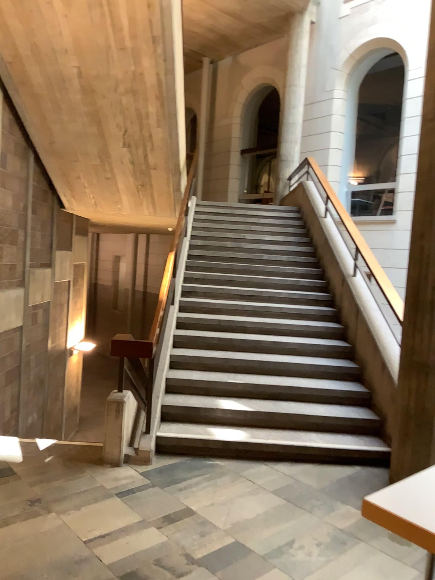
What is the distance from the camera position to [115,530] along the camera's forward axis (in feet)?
8.96

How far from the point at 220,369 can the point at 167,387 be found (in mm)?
558

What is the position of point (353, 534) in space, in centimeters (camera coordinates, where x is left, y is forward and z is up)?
(-81, 283, -149)

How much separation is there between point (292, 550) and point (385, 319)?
2462mm

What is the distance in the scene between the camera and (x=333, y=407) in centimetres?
432

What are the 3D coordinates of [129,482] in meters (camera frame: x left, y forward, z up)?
(0.61, 3.31, -1.38)

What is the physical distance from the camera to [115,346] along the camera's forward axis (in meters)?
3.97

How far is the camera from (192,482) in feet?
11.1

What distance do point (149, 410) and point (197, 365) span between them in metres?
0.78

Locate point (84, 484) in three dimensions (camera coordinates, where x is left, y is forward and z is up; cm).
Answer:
(90, 323, -136)

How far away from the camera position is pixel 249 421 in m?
4.22

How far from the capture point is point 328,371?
471cm

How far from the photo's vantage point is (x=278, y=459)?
3.84 metres

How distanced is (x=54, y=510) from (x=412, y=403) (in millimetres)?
2484

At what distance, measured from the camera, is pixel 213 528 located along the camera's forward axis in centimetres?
283

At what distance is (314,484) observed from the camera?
3.47 metres

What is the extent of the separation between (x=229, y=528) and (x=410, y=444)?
4.84ft
